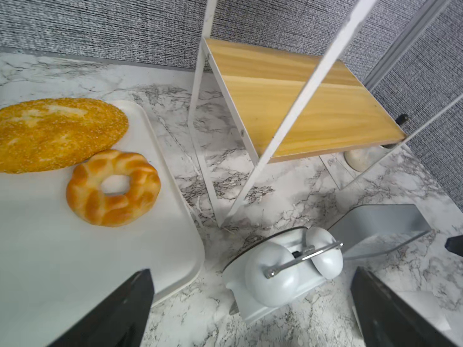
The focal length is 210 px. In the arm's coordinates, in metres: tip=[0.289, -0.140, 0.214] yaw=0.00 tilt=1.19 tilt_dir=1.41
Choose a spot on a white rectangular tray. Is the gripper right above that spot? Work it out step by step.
White rectangular tray: at (34, 265)
Where the gripper would land: (185, 321)
Gap right in the image ~ -0.161 m
Gap up in the image ~ 0.039 m
Image right, in the arm's axes = (cos(yaw), sin(yaw)) = (cos(0.00), sin(0.00)) = (1.000, 0.000)
Image up, in the arm's axes = (-sin(yaw), cos(yaw)) = (0.000, 1.000)
Move = gap right * image right + gap up * image up = -0.161 * (1.000, 0.000) + 0.039 * (0.000, 1.000) = (-0.161, 0.039) m
Target = tip + move = (0.289, -0.140) + (-0.161, 0.039) = (0.128, -0.101) m
Distance to move = sqrt((-0.161)**2 + 0.039**2) = 0.166 m
Lined up (within 0.02 m)? 0.166 >= 0.02, so no
